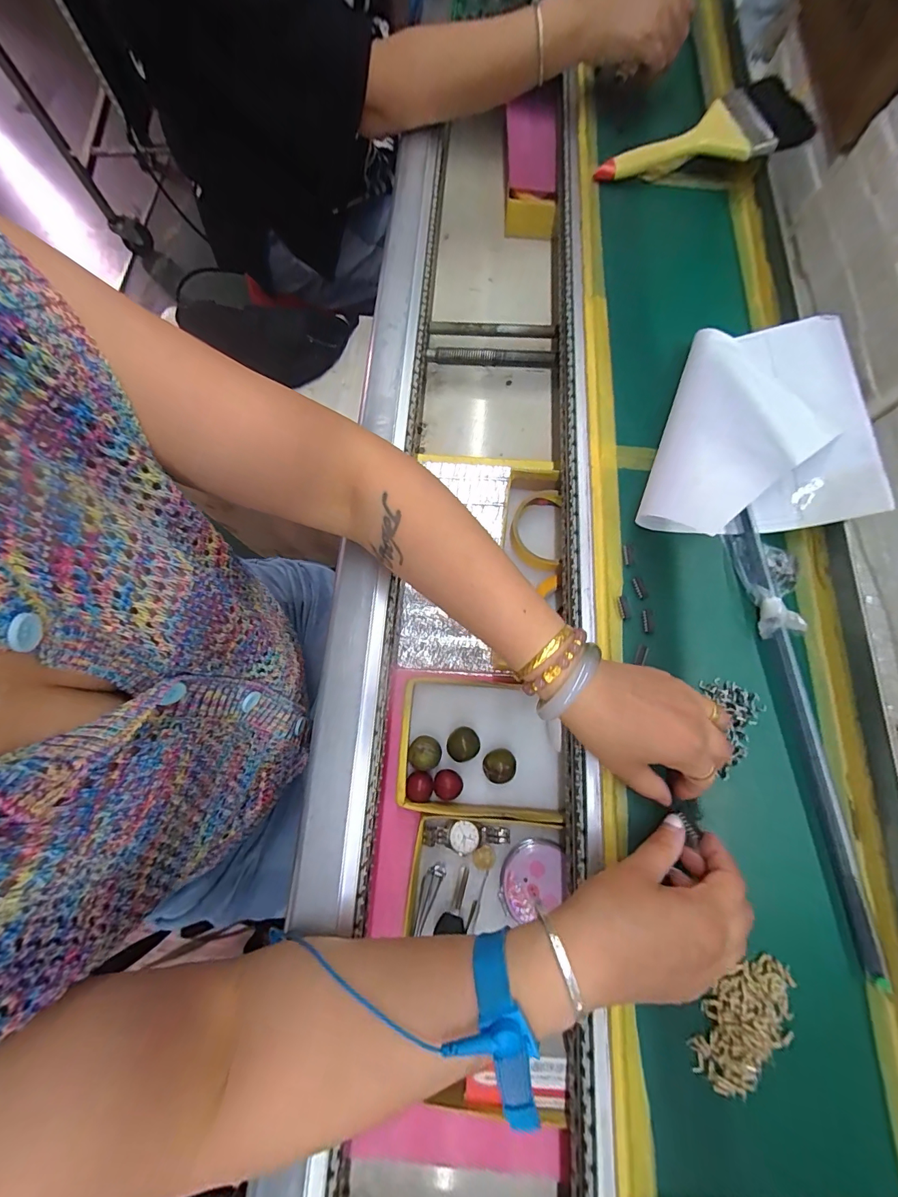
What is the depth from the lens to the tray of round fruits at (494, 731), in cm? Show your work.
Edges: (397, 759), (560, 759)
Physical size parallel to the image plane: about 15.8 cm
Size in pixels = 560 - 397 = 163 px
Focal length: about 420 px
Distance = focal length * physical size / size in pixels = 420 * 15.8 / 163 = 40.7 cm
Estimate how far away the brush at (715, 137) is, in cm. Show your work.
Edges: (594, 176), (805, 106)
Physical size parallel to the image plane: about 25.6 cm
Size in pixels = sqrt((805 - 594)^2 + (176 - 106)^2) = 222 px
Distance = focal length * physical size / size in pixels = 420 * 25.6 / 222 = 48.4 cm
